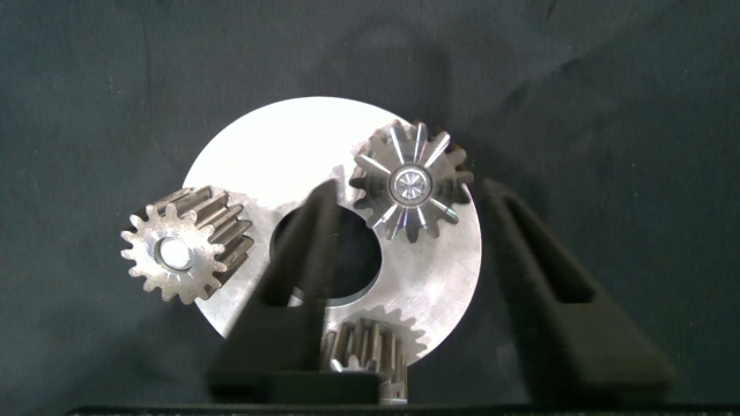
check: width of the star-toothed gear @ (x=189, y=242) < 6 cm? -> Yes
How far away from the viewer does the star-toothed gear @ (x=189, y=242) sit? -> 140 mm
